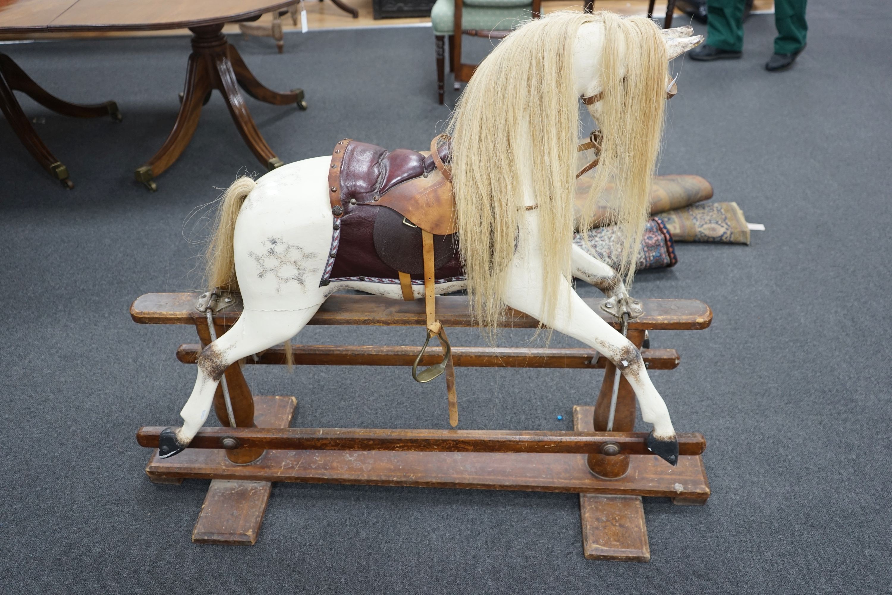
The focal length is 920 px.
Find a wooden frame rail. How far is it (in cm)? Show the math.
Pixel: (429, 452)
Edges: (139, 430), (701, 439)
Size in pixels = √((701 - 139)² + (439 - 430)²) = 562 px
Physical size ≈ 121.7 cm
Distance = focal length × physical size / size in pixels = 920 × 121.7 / 562 = 199.2 cm
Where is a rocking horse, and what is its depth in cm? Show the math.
Pixel: (457, 247)
Edges: (140, 430), (697, 42)
Size in pixels = √((697 - 140)² + (430 - 42)²) = 679 px
Physical size ≈ 121.5 cm
Distance = focal length × physical size / size in pixels = 920 × 121.5 / 679 = 164.6 cm
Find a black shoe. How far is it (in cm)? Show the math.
Pixel: (713, 53)
Edges: (688, 53), (742, 54)
Size in pixels = √((742 - 688)² + (54 - 53)²) = 54 px
Physical size ≈ 24.5 cm
Distance = focal length × physical size / size in pixels = 920 × 24.5 / 54 = 417.4 cm
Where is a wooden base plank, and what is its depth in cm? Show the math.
Pixel: (445, 468)
Edges: (151, 464), (704, 477)
Size in pixels = √((704 - 151)² + (477 - 464)²) = 553 px
Physical size ≈ 121.8 cm
Distance = focal length × physical size / size in pixels = 920 × 121.8 / 553 = 202.6 cm
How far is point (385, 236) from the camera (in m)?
1.630
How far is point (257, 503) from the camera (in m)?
2.023
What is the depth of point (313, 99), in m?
3.808
